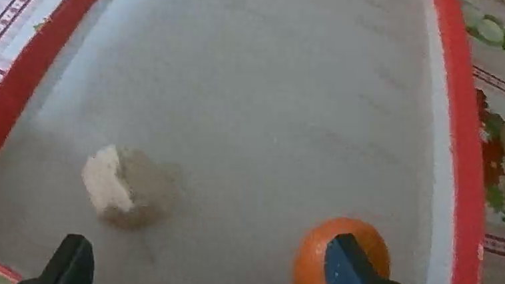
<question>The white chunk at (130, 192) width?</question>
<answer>I'd estimate 27 mm.</answer>
